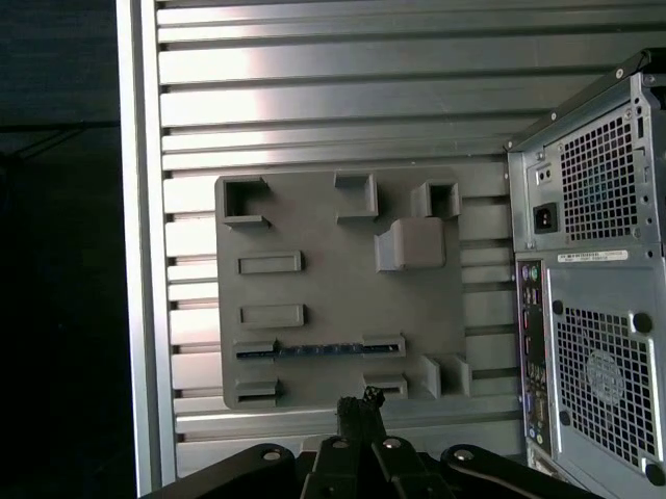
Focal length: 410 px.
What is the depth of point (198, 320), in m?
0.372
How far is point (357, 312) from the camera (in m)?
0.368
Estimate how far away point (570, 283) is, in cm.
28.8
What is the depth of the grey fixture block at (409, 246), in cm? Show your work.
Physical size: about 2.8 cm
Opposite edges: (408, 218), (410, 268)
Size in pixels = sqrt((410 - 408)^2 + (268 - 218)^2) = 50 px
Distance = focal length * physical size / size in pixels = 410 * 2.8 / 50 = 23.0 cm
